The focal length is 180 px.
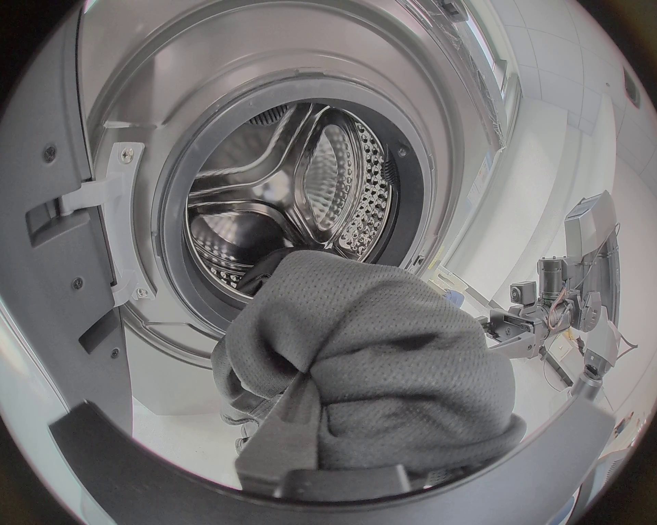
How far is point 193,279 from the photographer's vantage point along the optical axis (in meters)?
0.14

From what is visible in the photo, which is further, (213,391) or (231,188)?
(231,188)

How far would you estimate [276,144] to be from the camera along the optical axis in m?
0.33

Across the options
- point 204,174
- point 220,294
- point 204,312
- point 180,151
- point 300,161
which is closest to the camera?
point 180,151

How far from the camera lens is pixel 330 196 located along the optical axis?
0.49 m

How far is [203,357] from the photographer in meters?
0.19

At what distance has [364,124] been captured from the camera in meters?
0.19

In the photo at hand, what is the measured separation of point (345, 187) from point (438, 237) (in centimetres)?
30.1

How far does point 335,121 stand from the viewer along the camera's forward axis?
0.37 m

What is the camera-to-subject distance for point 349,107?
0.408ft

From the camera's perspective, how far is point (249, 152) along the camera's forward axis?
0.32m

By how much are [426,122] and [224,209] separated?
41.2 cm

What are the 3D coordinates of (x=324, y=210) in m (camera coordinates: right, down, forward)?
(-0.011, -0.151, 0.511)

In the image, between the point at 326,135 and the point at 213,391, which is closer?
the point at 213,391

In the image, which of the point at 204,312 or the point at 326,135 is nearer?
the point at 204,312

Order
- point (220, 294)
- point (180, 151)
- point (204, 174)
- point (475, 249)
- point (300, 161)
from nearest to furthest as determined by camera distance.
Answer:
point (180, 151) → point (220, 294) → point (204, 174) → point (300, 161) → point (475, 249)

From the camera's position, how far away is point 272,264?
370 mm

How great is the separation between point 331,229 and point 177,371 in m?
0.50

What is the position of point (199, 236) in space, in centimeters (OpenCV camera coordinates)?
(-31.1, -6.2, 37.2)

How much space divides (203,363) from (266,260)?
0.23 meters

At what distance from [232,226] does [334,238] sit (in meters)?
0.30

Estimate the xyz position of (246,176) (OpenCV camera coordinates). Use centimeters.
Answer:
(-17.4, -18.3, 33.6)

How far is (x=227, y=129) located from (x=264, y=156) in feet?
0.97
